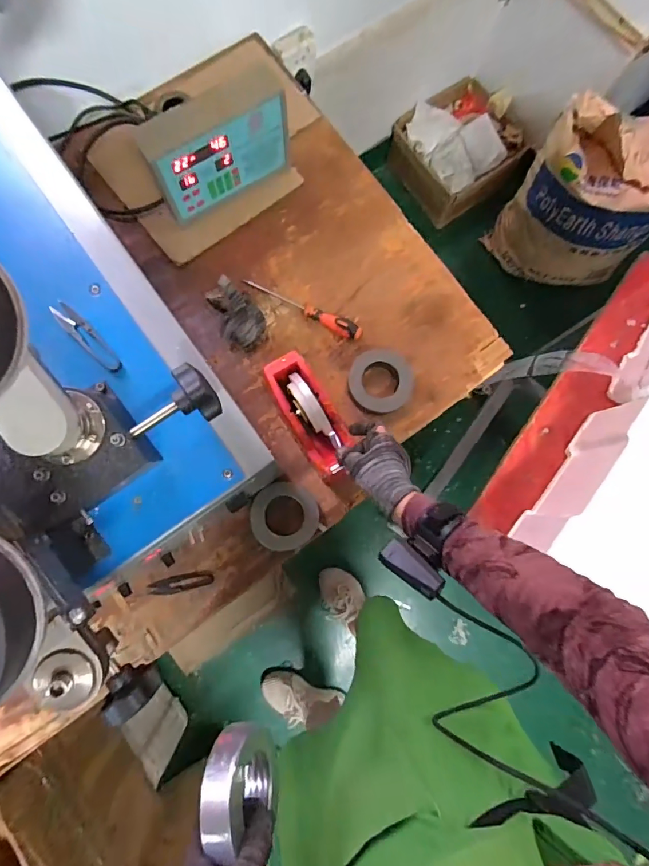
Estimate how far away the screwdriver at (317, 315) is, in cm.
72.3
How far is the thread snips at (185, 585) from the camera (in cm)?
66.3
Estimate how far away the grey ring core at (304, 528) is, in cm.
67.2
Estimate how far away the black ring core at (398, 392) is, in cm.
70.9
